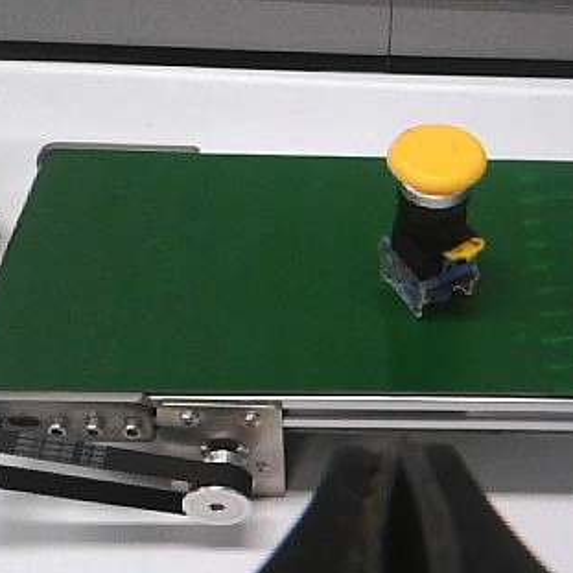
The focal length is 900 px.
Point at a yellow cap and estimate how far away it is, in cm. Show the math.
Position in the image: (439, 159)
Endpoints: (387, 161), (485, 161)
Span in the image = 485 - 387 = 98 px
Real span ≈ 3.6 cm
Depth = focal length · real span / span in the image = 900 · 3.6 / 98 = 33.1 cm
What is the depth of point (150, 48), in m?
0.617
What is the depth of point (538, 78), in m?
0.629
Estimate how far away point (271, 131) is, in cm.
57.4
